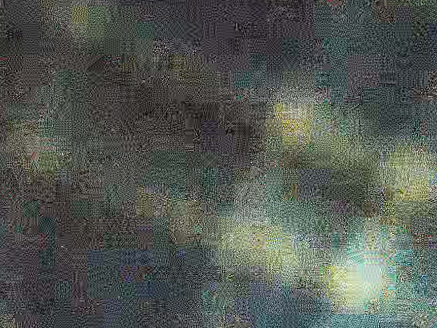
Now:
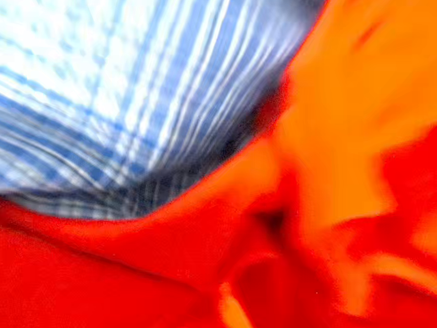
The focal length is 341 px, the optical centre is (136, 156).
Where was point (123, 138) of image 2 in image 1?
moved
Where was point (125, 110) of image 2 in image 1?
moved
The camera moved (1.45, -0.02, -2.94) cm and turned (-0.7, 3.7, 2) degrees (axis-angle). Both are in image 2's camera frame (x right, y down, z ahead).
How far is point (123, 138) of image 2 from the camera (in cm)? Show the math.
Same point in image 1: it moved, so can't triangulate
Depth ≈ 8.9 cm
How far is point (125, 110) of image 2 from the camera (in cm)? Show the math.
Same point in image 1: it moved, so can't triangulate
Depth ≈ 8.6 cm
